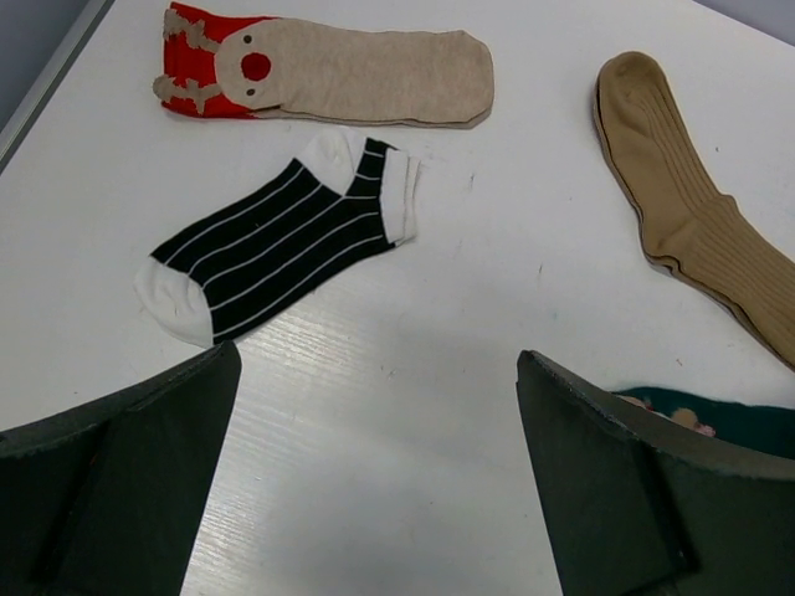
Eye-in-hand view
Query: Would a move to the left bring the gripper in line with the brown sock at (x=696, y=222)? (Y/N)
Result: N
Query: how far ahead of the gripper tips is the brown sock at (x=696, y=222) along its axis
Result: 0.213 metres
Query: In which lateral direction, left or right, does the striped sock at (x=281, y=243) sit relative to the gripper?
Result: Left
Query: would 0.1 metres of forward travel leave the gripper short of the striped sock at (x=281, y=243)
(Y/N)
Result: Y
